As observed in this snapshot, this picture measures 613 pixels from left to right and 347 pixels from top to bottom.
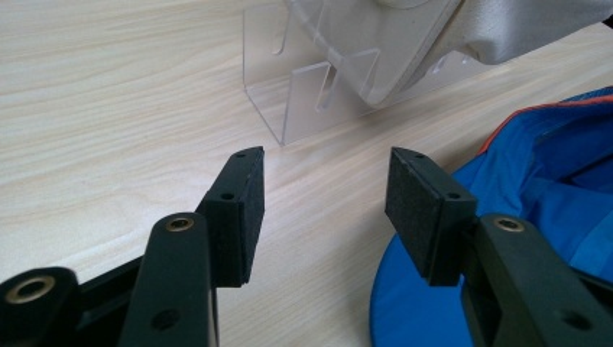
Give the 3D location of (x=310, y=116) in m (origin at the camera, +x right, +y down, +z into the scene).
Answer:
(0.002, -0.040, 0.217)

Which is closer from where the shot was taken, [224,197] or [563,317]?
[563,317]

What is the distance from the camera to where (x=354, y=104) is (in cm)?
23.8

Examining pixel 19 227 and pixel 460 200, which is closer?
pixel 460 200

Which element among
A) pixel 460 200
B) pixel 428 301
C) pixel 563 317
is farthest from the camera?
pixel 428 301

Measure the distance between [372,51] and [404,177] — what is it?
12.9cm

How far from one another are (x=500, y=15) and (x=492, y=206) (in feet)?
0.397

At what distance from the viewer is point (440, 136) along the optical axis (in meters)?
0.261

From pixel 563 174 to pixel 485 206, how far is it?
77 millimetres

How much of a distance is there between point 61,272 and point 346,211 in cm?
16.4

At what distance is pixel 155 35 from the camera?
27.3cm

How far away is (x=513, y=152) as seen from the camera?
22.3 cm

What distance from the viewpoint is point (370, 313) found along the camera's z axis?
164 mm

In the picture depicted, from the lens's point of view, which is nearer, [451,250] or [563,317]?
[563,317]

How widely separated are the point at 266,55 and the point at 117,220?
5.99 inches

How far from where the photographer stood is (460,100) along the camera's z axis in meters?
0.293

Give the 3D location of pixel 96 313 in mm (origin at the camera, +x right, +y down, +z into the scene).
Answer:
(-43, 28, 64)

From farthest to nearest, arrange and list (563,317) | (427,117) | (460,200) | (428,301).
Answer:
(427,117) > (428,301) > (460,200) > (563,317)

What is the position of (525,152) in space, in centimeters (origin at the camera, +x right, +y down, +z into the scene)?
(15.8, -1.5, 22.6)

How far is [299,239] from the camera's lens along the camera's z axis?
19.2 centimetres

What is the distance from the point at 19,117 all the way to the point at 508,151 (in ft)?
1.097

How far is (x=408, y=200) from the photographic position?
9.3 cm

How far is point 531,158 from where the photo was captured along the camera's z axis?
22.8cm
